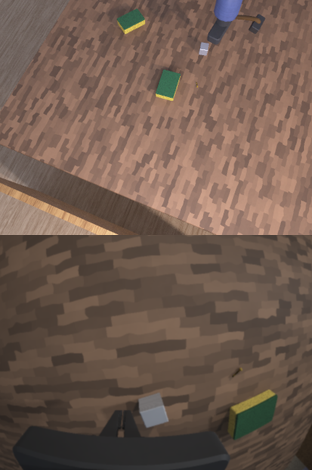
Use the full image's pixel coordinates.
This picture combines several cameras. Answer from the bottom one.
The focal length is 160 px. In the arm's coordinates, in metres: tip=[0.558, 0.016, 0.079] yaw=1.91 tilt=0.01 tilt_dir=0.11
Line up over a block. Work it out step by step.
Block: pixel (153, 410)
Going straight down, the gripper lands at: (125, 385)
Error right in the image ≈ 0.035 m
Error up in the image ≈ -0.019 m
Image right, in the arm's axes = (cos(yaw), sin(yaw)) = (cos(1.91), sin(1.91)) = (-0.333, 0.943)
Image up, in the arm's axes = (-sin(yaw), cos(yaw)) = (-0.943, -0.333)
Move = error right * image right + error up * image up = 0.035 * (-0.333, 0.943) + (-0.019) * (-0.943, -0.333) = (0.006, 0.039) m
New position = tip + move = (0.558, 0.016) + (0.006, 0.039) = (0.564, 0.055) m
Length of the move = sqrt(0.006^2 + 0.039^2) = 0.039 m
Lined up before the move (within 0.02 m)? 0.039 >= 0.02, so no
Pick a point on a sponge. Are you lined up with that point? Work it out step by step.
Sponge: pixel (251, 414)
Going straight down, the gripper lands at: (125, 385)
Error right in the image ≈ 0.211 m
Error up in the image ≈ -0.057 m
Image right, in the arm's axes = (cos(yaw), sin(yaw)) = (cos(1.91), sin(1.91)) = (-0.333, 0.943)
Image up, in the arm's axes = (-sin(yaw), cos(yaw)) = (-0.943, -0.333)
Move = error right * image right + error up * image up = 0.211 * (-0.333, 0.943) + (-0.057) * (-0.943, -0.333) = (-0.017, 0.218) m
New position = tip + move = (0.558, 0.016) + (-0.017, 0.218) = (0.541, 0.234) m
Length of the move = sqrt((-0.017)^2 + 0.218^2) = 0.219 m
Lined up (within 0.02 m)? 0.219 >= 0.02, so no
